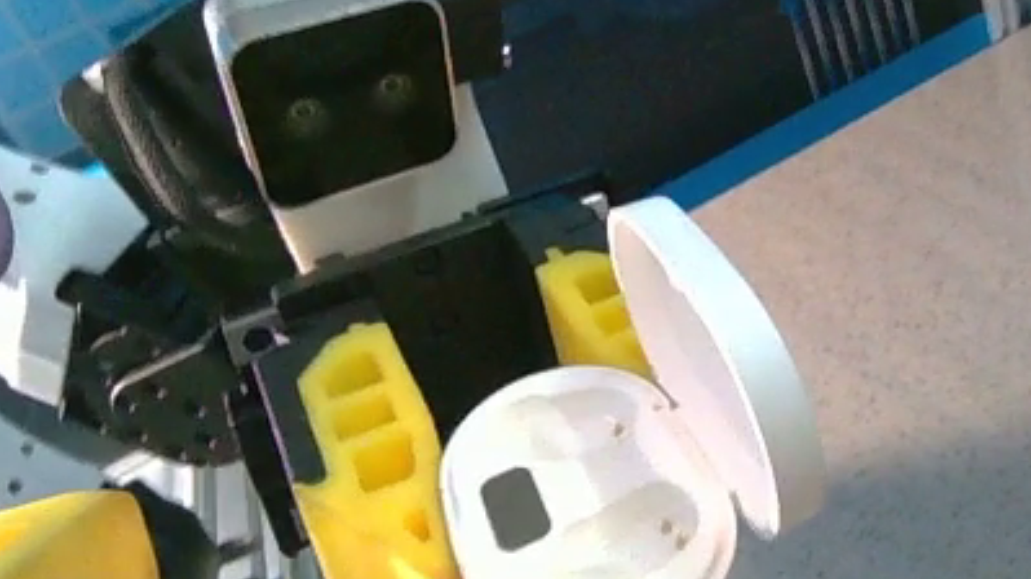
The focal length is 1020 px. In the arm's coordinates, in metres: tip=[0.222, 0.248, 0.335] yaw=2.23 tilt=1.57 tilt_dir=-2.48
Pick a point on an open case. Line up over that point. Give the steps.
Open case: at (580, 533)
Where the gripper would land: below the picture
Gap right in the picture ≈ -0.021 m
Gap up in the picture ≈ 0.038 m
Picture right, in the arm's axes = (cos(yaw), sin(yaw)) = (cos(2.23), sin(2.23)) = (-0.612, 0.790)
Picture up, in the arm's axes = (-sin(yaw), cos(yaw)) = (-0.790, -0.612)
Move = gap right * picture right + gap up * picture up = -0.021 * (-0.612, 0.790) + 0.038 * (-0.790, -0.612) = (-0.017, -0.040) m
New position = tip + move = (0.222, 0.248) + (-0.017, -0.040) = (0.205, 0.208) m
Length of the move = sqrt((-0.017)^2 + (-0.040)^2) = 0.043 m
Lined up before the move (within 0.02 m)? 0.043 >= 0.02, so no
